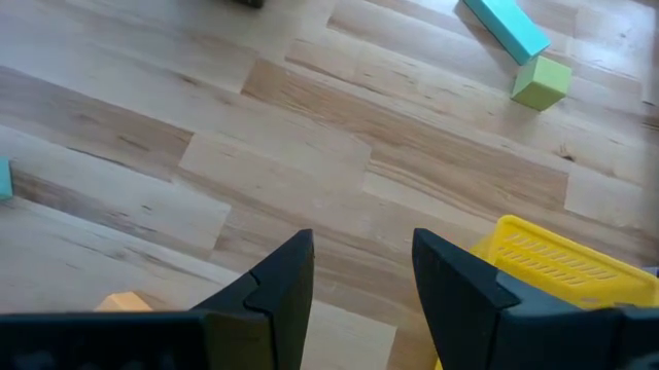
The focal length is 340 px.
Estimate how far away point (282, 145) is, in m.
0.271
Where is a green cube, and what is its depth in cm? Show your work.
Position in the image: (543, 76)
Edge pixels: (518, 75), (565, 93)
Span in pixels = sqrt((565 - 518)^2 + (93 - 75)^2) = 50 px
Physical span ≈ 4.2 cm
Depth = focal length * physical span / span in pixels = 340 * 4.2 / 50 = 28.6 cm
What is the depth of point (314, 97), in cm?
28.6
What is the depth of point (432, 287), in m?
0.088
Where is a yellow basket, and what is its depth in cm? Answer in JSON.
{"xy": [557, 265], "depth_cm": 23.6}
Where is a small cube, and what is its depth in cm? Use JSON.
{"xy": [5, 173], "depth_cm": 23.6}
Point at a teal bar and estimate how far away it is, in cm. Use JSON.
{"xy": [501, 15], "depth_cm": 30.8}
